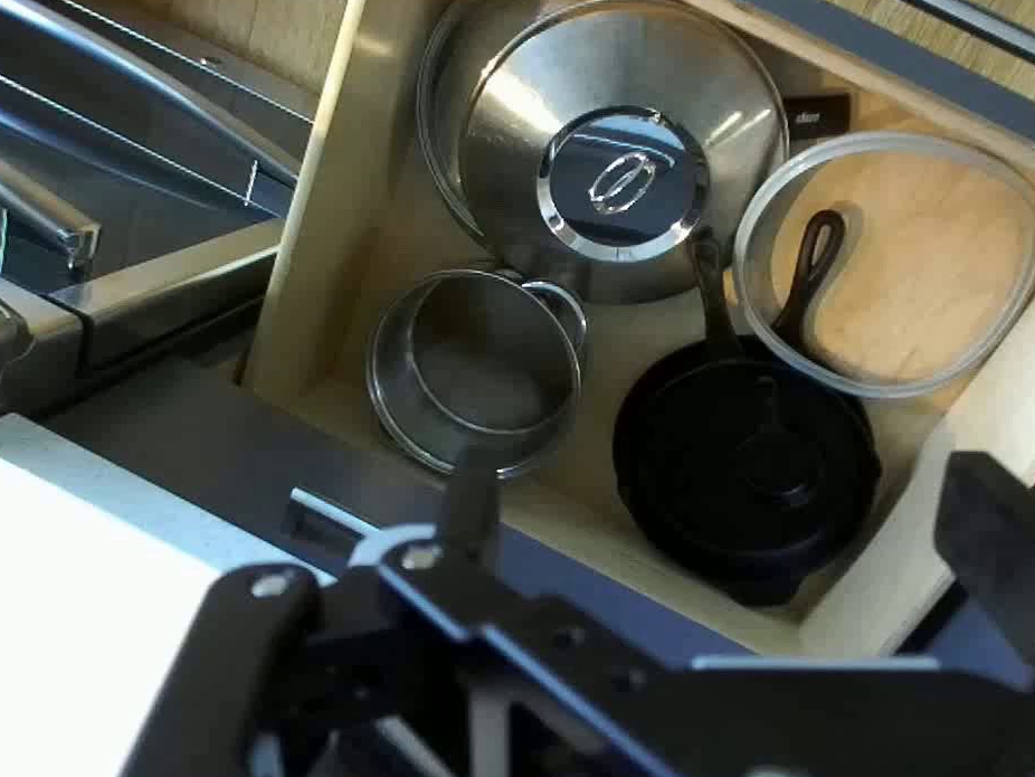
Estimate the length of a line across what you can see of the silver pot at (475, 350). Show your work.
Physical span ≈ 21.8 cm
Opposite edges: (369, 355), (579, 390)
Span in pixels = √((579 − 369)² + (390 − 355)²) = 213 px
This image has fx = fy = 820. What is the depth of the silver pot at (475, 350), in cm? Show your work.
Depth = focal length × physical span / span in pixels = 820 × 21.8 / 213 = 83.9 cm
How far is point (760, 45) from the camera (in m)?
0.665
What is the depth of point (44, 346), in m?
0.503
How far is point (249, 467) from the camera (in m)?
0.569
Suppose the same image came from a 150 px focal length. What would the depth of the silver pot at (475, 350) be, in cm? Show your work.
Depth = focal length × physical span / span in pixels = 150 × 21.8 / 213 = 15.4 cm
